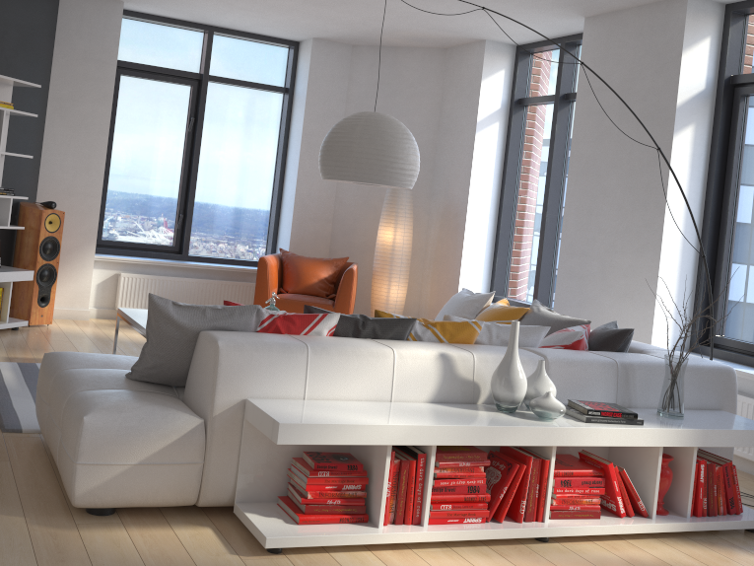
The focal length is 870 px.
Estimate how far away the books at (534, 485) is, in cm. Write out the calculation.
Opposite edges: (528, 449), (531, 522)
Physical size ≈ 31.4 cm
Size in the image = √((531 - 528)² + (522 - 449)²) = 73 px
Depth = focal length × physical size / size in the image = 870 × 31.4 / 73 = 374.2 cm
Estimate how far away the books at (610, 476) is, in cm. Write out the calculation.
Opposite edges: (592, 453), (622, 517)
Physical size ≈ 31.7 cm
Size in the image = √((622 - 592)² + (517 - 453)²) = 71 px
Depth = focal length × physical size / size in the image = 870 × 31.7 / 71 = 388.4 cm
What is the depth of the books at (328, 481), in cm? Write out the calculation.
Opposite edges: (288, 474), (367, 484)
Physical size ≈ 32.3 cm
Size in the image = √((367 - 288)² + (484 - 474)²) = 80 px
Depth = focal length × physical size / size in the image = 870 × 32.3 / 80 = 351.3 cm
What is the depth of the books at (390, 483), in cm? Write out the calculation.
Opposite edges: (394, 452), (386, 525)
Physical size ≈ 29.8 cm
Size in the image = √((394 - 386)² + (525 - 452)²) = 73 px
Depth = focal length × physical size / size in the image = 870 × 29.8 / 73 = 355.2 cm
